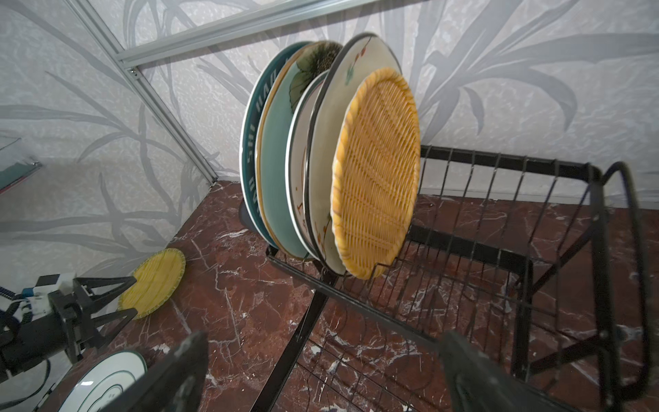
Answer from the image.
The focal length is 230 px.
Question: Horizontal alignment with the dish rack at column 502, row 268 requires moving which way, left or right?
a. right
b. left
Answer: a.

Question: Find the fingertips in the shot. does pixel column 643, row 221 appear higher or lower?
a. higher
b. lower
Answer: a.

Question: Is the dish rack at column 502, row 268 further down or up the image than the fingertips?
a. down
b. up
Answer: b.

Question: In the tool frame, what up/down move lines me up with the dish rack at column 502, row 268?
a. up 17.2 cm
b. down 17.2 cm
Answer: b.

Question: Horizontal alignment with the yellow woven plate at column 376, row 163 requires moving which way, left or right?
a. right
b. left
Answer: a.

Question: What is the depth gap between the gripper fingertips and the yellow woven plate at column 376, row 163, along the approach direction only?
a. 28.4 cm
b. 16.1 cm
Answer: b.

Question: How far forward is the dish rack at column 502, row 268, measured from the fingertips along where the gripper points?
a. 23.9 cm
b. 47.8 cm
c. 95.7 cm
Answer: a.

